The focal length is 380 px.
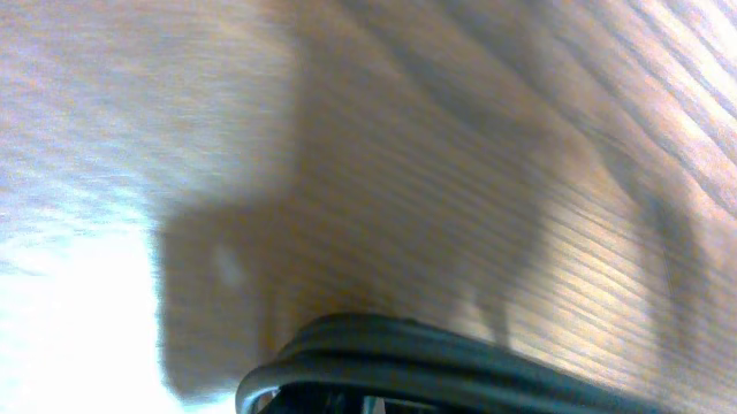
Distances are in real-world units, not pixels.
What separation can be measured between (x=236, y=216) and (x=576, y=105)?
0.327 ft

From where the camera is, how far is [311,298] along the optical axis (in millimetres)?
95

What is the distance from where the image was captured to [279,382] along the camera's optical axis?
88mm

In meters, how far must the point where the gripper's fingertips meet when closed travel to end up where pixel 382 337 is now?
0.005

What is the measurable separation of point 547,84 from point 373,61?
5.1 cm

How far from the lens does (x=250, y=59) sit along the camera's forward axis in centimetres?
8.4

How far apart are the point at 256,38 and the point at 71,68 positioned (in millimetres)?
37

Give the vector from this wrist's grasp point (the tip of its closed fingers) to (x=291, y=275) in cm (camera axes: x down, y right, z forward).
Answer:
(-1.7, -1.9, -0.2)

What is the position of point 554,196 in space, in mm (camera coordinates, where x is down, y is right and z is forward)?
(-3, 55, 111)

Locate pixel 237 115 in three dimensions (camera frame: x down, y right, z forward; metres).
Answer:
(-0.021, -0.030, 0.085)

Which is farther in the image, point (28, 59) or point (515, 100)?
point (515, 100)

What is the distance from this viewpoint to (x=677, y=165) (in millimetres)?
123

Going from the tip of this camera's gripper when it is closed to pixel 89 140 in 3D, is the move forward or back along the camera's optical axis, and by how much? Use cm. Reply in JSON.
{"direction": "back", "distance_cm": 1.8}

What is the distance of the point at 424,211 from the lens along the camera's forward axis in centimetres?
10.0

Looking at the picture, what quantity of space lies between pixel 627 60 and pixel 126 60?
0.134 meters

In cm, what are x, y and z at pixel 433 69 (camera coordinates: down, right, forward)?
(-3.5, 1.6, 9.6)

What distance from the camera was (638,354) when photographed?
130mm

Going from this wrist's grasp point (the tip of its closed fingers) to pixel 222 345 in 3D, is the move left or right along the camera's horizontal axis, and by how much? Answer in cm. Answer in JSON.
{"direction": "left", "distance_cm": 3.5}

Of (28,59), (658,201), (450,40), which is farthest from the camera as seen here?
(658,201)

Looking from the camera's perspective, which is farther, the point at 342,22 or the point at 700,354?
the point at 700,354

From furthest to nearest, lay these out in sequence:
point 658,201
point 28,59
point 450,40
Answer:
point 658,201 > point 450,40 > point 28,59

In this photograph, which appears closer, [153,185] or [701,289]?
[153,185]

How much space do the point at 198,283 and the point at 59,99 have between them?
0.048 metres

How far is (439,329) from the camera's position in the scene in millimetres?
107

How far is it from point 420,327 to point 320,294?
3.0 centimetres

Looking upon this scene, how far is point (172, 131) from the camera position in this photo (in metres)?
0.081

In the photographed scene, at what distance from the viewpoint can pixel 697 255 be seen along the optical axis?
0.132 m
